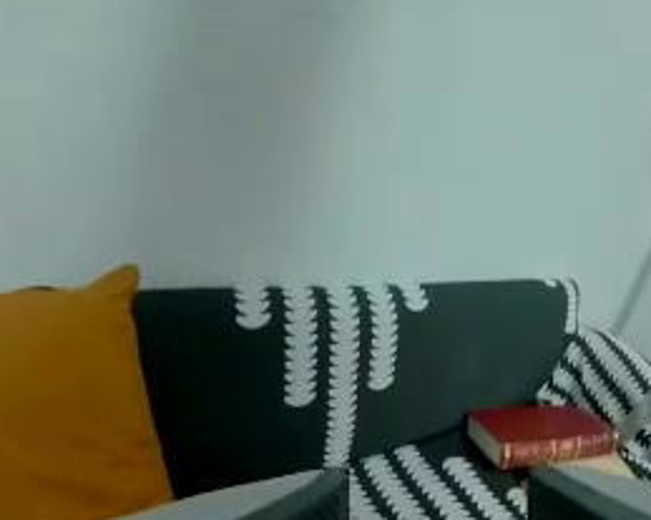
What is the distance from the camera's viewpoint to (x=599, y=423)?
0.588m

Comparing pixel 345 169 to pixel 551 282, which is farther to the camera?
pixel 551 282

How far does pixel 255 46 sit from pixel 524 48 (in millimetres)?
439

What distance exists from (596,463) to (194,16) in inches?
37.12

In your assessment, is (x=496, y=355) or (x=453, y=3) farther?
(x=496, y=355)

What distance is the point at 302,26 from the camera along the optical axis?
1.491 ft

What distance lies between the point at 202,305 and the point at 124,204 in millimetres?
159

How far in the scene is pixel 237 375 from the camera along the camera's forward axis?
52.1 cm

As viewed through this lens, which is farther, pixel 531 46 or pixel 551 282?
pixel 551 282

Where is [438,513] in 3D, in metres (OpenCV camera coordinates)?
(0.160, 0.410, 0.515)

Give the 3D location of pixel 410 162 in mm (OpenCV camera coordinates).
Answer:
(127, -154, 573)

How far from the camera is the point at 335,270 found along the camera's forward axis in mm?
601

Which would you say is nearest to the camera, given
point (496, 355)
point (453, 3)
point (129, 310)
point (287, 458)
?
point (129, 310)

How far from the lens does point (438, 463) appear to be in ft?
2.037

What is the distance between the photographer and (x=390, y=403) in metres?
0.622

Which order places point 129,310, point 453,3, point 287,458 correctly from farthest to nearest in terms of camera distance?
point 287,458, point 453,3, point 129,310

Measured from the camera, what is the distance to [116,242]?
483mm

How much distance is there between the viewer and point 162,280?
519 mm

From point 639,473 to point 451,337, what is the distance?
1.741 ft

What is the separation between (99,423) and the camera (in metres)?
0.371

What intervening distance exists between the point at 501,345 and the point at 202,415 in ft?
1.863

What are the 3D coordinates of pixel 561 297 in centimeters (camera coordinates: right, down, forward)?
(55.0, 8.6, 77.2)

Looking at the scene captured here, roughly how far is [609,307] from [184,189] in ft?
3.909
